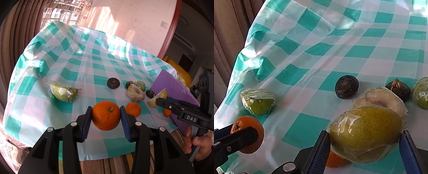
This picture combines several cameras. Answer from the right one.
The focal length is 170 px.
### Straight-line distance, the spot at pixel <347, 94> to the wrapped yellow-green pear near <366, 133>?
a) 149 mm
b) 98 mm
a) 149 mm

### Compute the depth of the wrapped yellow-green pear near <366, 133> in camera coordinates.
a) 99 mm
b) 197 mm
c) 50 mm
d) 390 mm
a) 99 mm

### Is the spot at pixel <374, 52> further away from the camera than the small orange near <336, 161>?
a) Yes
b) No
a) Yes

